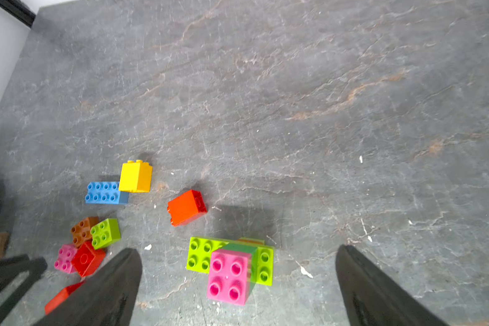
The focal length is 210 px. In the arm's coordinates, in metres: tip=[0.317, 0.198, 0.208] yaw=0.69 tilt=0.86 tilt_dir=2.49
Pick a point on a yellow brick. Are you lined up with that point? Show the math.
Yellow brick: at (136, 171)
Going straight down, the gripper lands at: (278, 235)
Offset right in the image ≈ -0.202 m
Offset up in the image ≈ 0.080 m
Image right, in the arm's axes = (cos(yaw), sin(yaw)) = (cos(0.69), sin(0.69)) = (0.771, 0.637)
Image up, in the arm's axes = (-sin(yaw), cos(yaw)) = (-0.637, 0.771)
Move = offset right × image right + offset up × image up = -0.202 × (0.771, 0.637) + 0.080 × (-0.637, 0.771) = (-0.207, -0.067) m
Goal = tip + move = (0.317, 0.198) + (-0.207, -0.067) = (0.110, 0.131) m
Distance to move = √((-0.207)² + (-0.067)²) = 0.218 m
Lined up (within 0.02 m)? 0.218 ≥ 0.02, so no
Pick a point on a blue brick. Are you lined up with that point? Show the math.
Blue brick: at (103, 191)
Going straight down, the gripper lands at: (278, 235)
Offset right in the image ≈ -0.269 m
Offset up in the image ≈ 0.057 m
Image right, in the arm's axes = (cos(yaw), sin(yaw)) = (cos(0.69), sin(0.69)) = (0.771, 0.637)
Image up, in the arm's axes = (-sin(yaw), cos(yaw)) = (-0.637, 0.771)
Move = offset right × image right + offset up × image up = -0.269 × (0.771, 0.637) + 0.057 × (-0.637, 0.771) = (-0.244, -0.127) m
Goal = tip + move = (0.317, 0.198) + (-0.244, -0.127) = (0.073, 0.071) m
Distance to move = √((-0.244)² + (-0.127)²) = 0.275 m
Lined up (within 0.02 m)? 0.275 ≥ 0.02, so no
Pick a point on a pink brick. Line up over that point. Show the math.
Pink brick: at (228, 286)
Going straight down, the gripper lands at: (278, 235)
Offset right in the image ≈ -0.030 m
Offset up in the image ≈ -0.031 m
Image right, in the arm's axes = (cos(yaw), sin(yaw)) = (cos(0.69), sin(0.69)) = (0.771, 0.637)
Image up, in the arm's axes = (-sin(yaw), cos(yaw)) = (-0.637, 0.771)
Move = offset right × image right + offset up × image up = -0.030 × (0.771, 0.637) + (-0.031) × (-0.637, 0.771) = (-0.003, -0.043) m
Goal = tip + move = (0.317, 0.198) + (-0.003, -0.043) = (0.314, 0.155) m
Distance to move = √((-0.003)² + (-0.043)²) = 0.043 m
Lined up already (within 0.02 m)? 0.043 ≥ 0.02, so no
